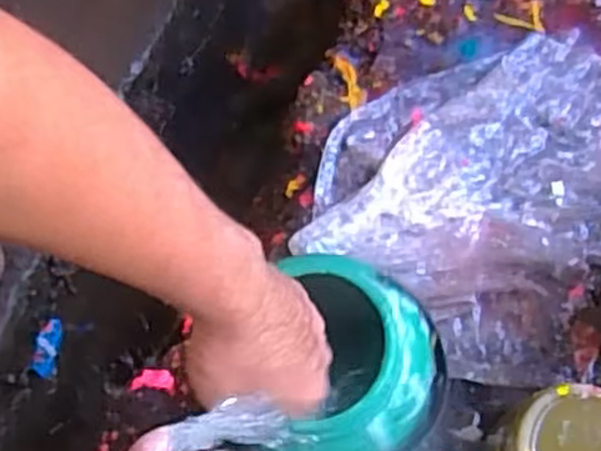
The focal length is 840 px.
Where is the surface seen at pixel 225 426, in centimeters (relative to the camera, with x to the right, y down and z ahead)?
(-4.1, 11.1, 46.2)

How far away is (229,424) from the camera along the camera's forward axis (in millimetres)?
465

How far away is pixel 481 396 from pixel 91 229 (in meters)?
0.465

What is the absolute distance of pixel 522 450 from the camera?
57.4cm

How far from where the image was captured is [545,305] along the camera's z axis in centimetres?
75.9

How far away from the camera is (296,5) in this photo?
1.302m

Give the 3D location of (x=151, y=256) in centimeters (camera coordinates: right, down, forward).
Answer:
(-7.1, 1.6, 41.7)

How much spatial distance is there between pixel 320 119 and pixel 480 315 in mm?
253

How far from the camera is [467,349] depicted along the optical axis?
30.08 inches

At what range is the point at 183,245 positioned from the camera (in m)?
0.428

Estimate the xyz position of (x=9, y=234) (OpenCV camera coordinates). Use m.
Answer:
(-0.127, 0.005, 0.386)

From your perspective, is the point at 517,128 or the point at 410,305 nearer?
the point at 410,305

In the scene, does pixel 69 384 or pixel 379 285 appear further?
pixel 69 384

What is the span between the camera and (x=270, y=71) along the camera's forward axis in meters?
1.273

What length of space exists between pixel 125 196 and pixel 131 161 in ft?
0.054

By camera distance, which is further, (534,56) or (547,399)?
(534,56)

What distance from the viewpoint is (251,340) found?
48.3cm

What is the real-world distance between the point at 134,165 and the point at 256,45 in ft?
3.036

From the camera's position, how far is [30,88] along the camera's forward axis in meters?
0.351

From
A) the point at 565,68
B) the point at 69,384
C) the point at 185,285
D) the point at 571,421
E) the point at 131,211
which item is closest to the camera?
the point at 131,211

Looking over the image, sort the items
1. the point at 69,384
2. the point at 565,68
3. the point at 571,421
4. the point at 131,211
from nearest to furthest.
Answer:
the point at 131,211 < the point at 571,421 < the point at 565,68 < the point at 69,384

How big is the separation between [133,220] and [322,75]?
53.0 cm

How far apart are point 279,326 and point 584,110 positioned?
473 millimetres
